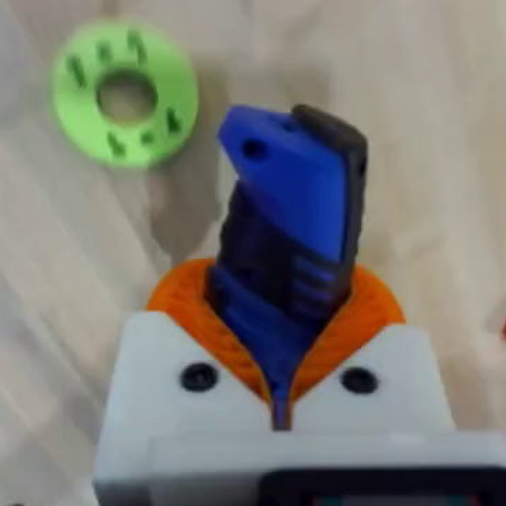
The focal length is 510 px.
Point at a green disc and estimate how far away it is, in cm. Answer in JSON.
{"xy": [111, 48], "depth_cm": 31.1}
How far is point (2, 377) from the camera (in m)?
0.38
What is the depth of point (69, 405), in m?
0.41
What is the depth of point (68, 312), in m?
0.38
